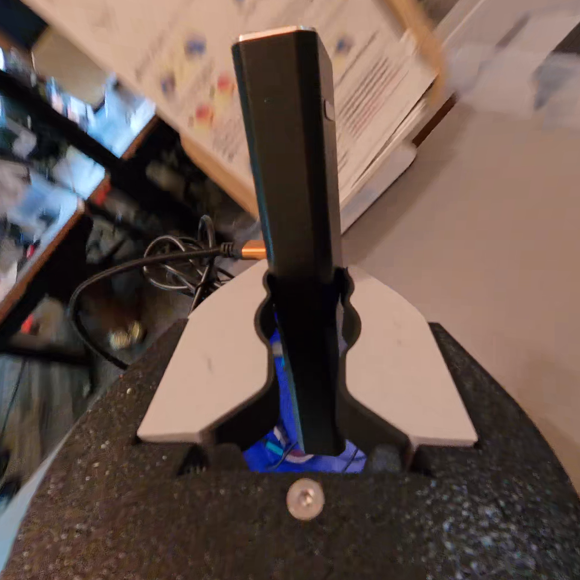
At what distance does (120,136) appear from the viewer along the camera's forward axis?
4.738 feet

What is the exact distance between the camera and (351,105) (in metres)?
0.401

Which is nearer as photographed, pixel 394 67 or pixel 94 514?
pixel 94 514

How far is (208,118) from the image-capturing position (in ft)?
1.233

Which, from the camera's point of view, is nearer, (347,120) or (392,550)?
(392,550)

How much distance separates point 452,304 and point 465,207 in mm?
155

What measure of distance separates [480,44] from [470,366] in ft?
2.073

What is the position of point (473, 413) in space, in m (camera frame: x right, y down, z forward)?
(0.041, 0.027, 0.064)

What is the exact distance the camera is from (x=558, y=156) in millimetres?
389

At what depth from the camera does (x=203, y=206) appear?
7.361 ft

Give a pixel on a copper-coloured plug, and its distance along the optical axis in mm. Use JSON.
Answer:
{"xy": [251, 251], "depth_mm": 140}

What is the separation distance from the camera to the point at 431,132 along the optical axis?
1.703ft

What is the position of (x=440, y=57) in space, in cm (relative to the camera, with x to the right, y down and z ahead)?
(21.0, -32.4, 41.1)

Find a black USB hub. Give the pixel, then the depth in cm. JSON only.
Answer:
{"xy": [291, 150], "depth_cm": 9.0}

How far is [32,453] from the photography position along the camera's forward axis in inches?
87.71

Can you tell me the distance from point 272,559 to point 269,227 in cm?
8.4

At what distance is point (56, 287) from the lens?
1824 mm

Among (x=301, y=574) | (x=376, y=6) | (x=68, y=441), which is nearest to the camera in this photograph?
(x=301, y=574)

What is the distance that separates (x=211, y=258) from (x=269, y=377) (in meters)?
0.107

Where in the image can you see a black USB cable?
(155, 259)
